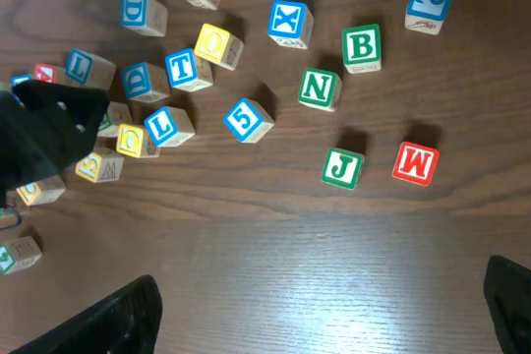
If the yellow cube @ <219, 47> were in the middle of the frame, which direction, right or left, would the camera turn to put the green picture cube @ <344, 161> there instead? Right.
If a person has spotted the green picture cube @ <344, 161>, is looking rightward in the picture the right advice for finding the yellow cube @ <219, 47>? No.
